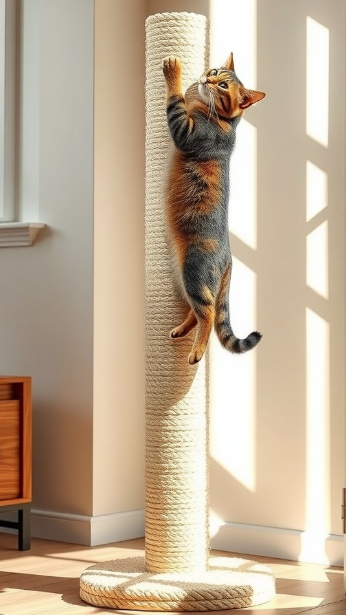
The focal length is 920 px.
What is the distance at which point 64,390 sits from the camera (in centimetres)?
292

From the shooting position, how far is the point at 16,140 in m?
3.11

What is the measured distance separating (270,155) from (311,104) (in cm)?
19

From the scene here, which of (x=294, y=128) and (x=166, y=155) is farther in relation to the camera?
(x=294, y=128)

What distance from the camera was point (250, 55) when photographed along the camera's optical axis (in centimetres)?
278

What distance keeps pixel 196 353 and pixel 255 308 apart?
61 centimetres

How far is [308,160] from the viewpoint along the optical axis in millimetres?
2651

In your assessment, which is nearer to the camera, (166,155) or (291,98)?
(166,155)

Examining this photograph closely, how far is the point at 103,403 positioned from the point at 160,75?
1073 millimetres

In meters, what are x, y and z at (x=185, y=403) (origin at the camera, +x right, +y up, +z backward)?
(0.03, -0.24, -2.25)

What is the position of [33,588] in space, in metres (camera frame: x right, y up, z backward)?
(-0.34, -0.69, -2.28)

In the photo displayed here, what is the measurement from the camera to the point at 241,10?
2795 millimetres

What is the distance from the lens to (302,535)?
263 cm

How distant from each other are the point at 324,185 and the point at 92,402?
38.0 inches

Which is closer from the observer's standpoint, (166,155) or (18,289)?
(166,155)

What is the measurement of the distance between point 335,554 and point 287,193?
104 cm

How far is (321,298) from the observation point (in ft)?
8.56

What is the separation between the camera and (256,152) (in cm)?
276

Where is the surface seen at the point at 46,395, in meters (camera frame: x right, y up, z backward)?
(-0.41, -0.28, -2.98)

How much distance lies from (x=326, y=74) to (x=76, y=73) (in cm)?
80

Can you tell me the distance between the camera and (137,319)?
3.01 metres
